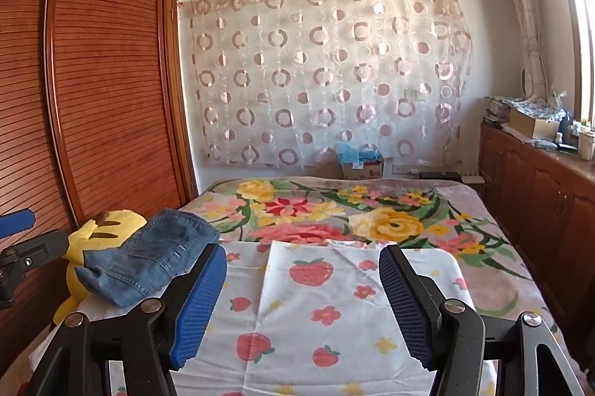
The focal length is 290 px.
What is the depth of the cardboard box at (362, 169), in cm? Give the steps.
Physical span ≈ 30.0 cm
Endpoints: (341, 172), (382, 168)
Apparent span = √((382 − 341)² + (172 − 168)²) = 41 px
Distance = focal length × physical span / apparent span = 290 × 30.0 / 41 = 212.2 cm
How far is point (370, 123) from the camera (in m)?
2.099
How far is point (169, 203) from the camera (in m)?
1.284
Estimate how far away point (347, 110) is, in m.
2.090
